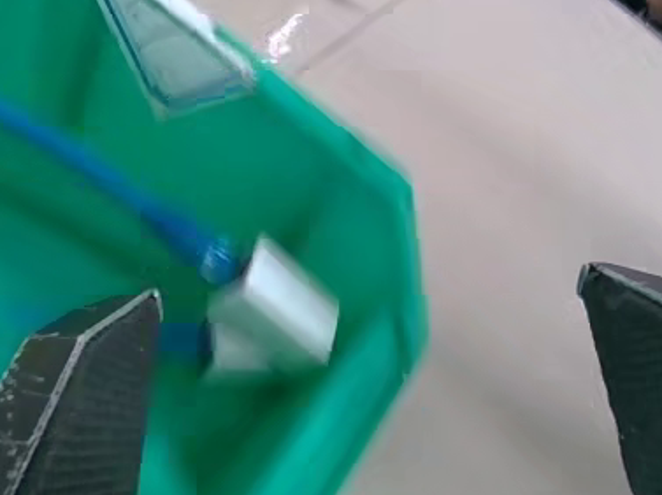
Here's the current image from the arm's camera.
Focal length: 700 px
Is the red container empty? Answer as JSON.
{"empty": false, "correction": "the container is green, not red"}
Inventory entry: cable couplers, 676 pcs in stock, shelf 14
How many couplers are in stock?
676 pcs
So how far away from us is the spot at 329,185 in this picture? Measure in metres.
It's roughly 0.216 metres from the lens.
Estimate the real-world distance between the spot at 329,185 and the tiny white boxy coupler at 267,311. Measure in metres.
Roughly 0.045 metres.
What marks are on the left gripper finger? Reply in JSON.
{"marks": "pale scuffs and scratches"}
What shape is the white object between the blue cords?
Boxy, like a small block
